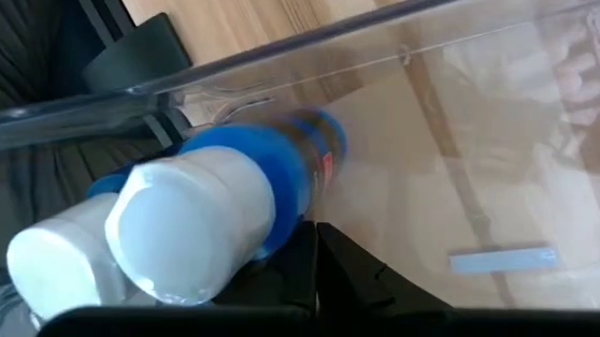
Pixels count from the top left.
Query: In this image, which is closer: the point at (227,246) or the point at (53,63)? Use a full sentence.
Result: Of the point at (227,246) and the point at (53,63), nearest the camera position is the point at (227,246).
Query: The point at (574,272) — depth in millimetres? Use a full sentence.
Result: In this image, the depth of the point at (574,272) is roughly 147 mm.
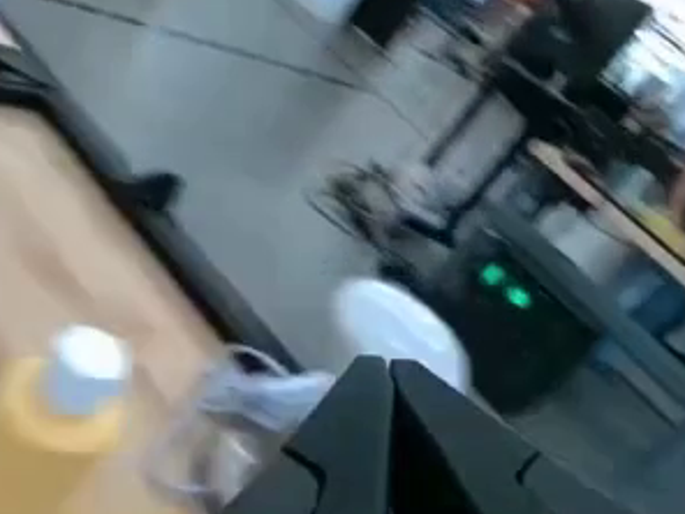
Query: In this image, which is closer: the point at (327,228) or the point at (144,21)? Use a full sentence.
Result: Of the point at (327,228) and the point at (144,21), nearest the camera position is the point at (327,228).
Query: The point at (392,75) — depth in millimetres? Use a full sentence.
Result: In this image, the depth of the point at (392,75) is roughly 4838 mm.
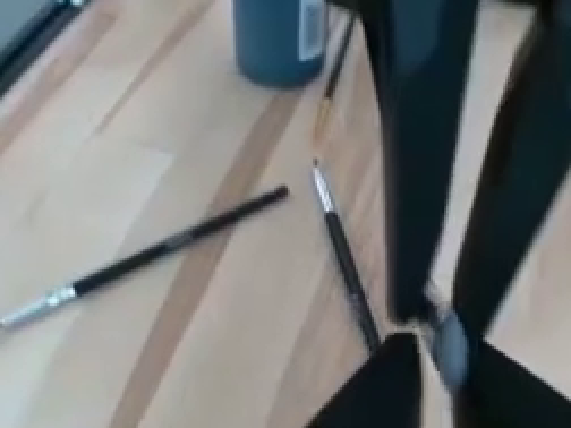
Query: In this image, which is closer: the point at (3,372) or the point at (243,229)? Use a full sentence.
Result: Of the point at (3,372) and the point at (243,229), nearest the camera position is the point at (3,372).
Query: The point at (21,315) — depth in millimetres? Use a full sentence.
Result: In this image, the depth of the point at (21,315) is roughly 303 mm.
